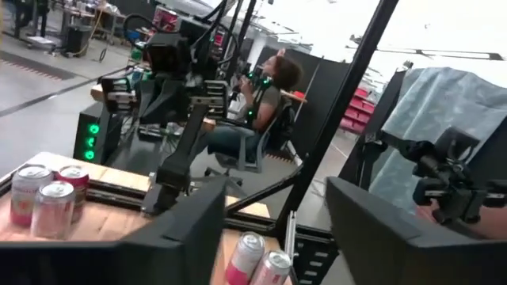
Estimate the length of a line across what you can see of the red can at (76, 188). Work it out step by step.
Actual size ≈ 10.8 cm
Opposite edges: (69, 166), (83, 208)
Apparent size = sqrt((83 - 69)^2 + (208 - 166)^2) = 44 px
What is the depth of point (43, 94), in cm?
300.7
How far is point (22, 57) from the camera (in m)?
3.765
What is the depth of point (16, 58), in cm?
365.1
